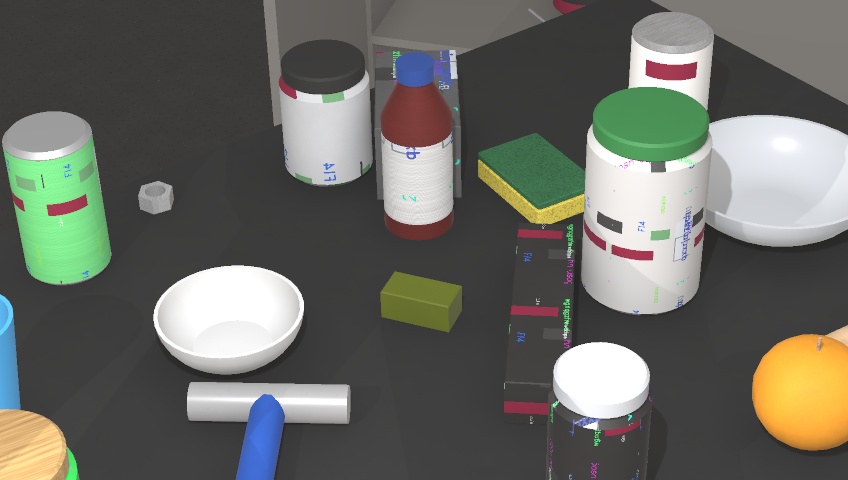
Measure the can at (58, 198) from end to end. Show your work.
True size ≈ 13.3 cm
Endpoints: (41, 112), (75, 283)
Size in pixels = √((75 − 41)² + (283 − 112)²) = 174 px
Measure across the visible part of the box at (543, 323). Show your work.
True size ≈ 4.3 cm
Endpoints: (510, 321), (571, 326)
Size in pixels = √((571 − 510)² + (326 − 321)²) = 61 px
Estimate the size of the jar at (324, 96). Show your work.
True size ≈ 12.1 cm
Endpoints: (322, 40), (328, 186)
Size in pixels = √((328 − 322)² + (186 − 40)²) = 146 px
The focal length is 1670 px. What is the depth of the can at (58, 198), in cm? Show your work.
Distance from the camera = focal length × true size / size in pixels = 1670 × 13.3 / 174 = 127.6 cm
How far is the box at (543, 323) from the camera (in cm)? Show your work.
Distance from the camera = focal length × true size / size in pixels = 1670 × 4.3 / 61 = 117.7 cm
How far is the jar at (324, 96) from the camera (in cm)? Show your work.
Distance from the camera = focal length × true size / size in pixels = 1670 × 12.1 / 146 = 138.4 cm
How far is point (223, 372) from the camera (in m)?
1.173
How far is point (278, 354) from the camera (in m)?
1.181
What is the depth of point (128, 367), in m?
1.206
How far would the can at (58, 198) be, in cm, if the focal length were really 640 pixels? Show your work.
Distance from the camera = focal length × true size / size in pixels = 640 × 13.3 / 174 = 48.9 cm
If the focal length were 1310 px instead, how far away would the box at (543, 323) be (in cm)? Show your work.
Distance from the camera = focal length × true size / size in pixels = 1310 × 4.3 / 61 = 92.3 cm
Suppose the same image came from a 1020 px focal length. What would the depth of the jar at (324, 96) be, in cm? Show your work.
Distance from the camera = focal length × true size / size in pixels = 1020 × 12.1 / 146 = 84.5 cm
